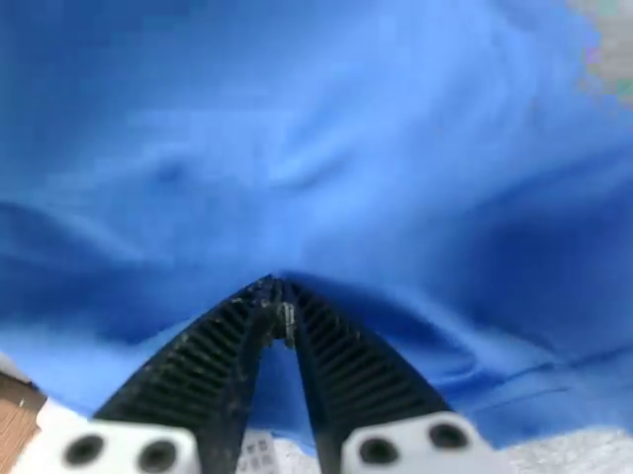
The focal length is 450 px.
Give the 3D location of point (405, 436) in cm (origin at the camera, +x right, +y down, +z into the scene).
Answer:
(1.6, 3.5, 7.6)

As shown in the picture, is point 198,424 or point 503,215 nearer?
point 198,424

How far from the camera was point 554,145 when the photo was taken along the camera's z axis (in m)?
0.111

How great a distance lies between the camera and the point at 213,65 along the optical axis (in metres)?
0.117

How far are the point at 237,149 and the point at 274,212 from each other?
0.022 metres

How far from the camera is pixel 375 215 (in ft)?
0.424

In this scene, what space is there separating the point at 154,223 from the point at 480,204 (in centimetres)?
9.7

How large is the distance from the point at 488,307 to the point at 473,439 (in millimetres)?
71

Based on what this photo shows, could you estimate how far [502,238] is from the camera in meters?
0.127

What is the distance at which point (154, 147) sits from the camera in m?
0.130

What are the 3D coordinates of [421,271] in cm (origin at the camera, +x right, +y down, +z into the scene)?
(3.4, 1.2, 13.7)

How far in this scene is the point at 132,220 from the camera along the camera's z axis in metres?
0.142

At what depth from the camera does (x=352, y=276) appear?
0.140 meters

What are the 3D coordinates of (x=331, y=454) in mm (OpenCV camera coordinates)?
(4, 41, 81)

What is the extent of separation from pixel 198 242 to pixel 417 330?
0.251 ft

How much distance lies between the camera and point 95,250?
0.147m

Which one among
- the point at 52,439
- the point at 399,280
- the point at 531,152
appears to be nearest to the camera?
the point at 52,439

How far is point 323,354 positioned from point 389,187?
5.0 cm

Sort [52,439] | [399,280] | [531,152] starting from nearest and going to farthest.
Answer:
[52,439], [531,152], [399,280]

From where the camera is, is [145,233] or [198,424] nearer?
[198,424]

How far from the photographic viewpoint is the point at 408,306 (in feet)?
0.469

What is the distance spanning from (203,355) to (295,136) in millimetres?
62
